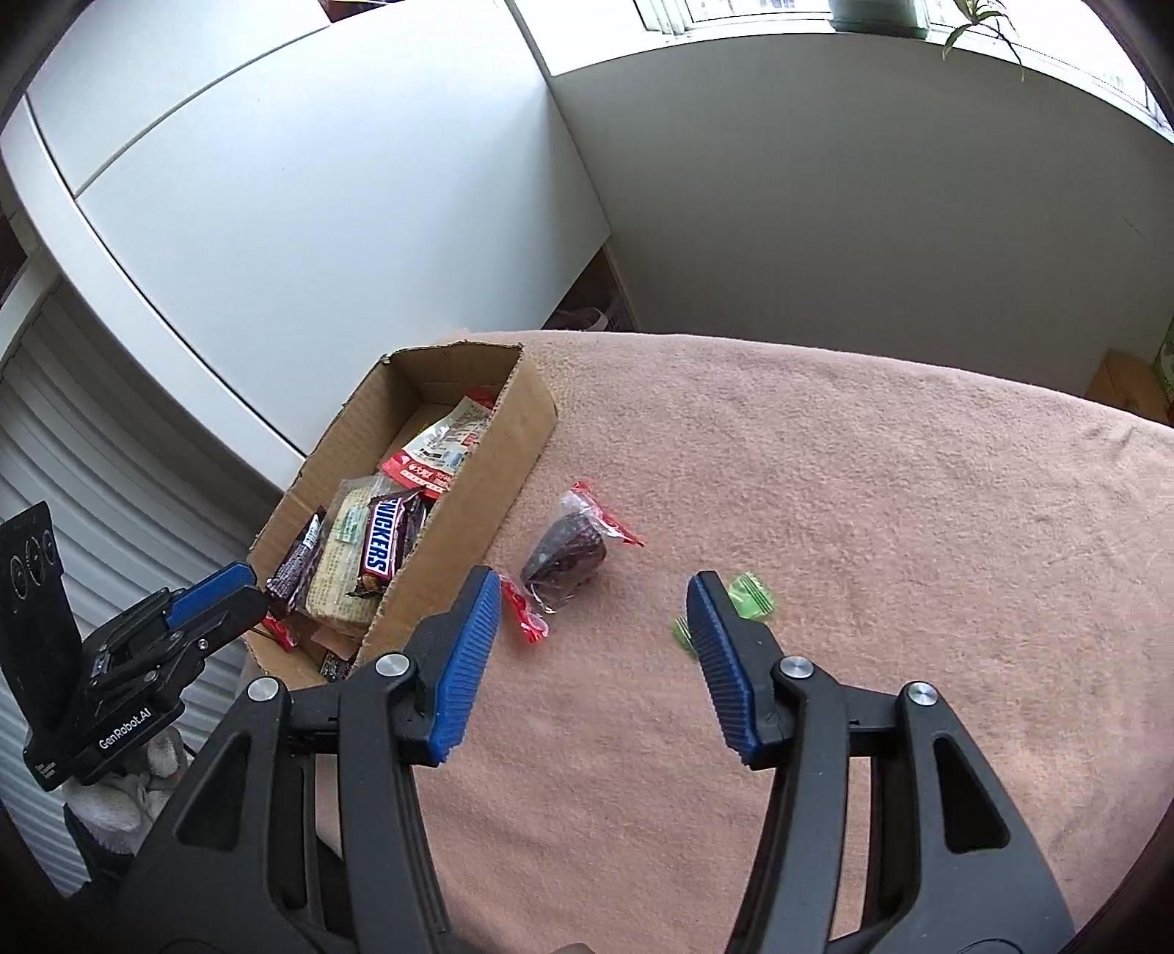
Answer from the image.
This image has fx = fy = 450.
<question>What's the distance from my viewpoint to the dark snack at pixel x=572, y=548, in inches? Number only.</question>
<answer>8.8</answer>
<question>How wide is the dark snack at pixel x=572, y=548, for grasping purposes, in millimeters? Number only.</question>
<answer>31</answer>
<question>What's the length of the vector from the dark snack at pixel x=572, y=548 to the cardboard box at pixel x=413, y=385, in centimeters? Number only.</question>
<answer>24.5</answer>
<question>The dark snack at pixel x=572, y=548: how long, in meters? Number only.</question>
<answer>0.049</answer>
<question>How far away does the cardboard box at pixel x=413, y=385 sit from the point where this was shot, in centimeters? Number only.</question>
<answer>38.1</answer>
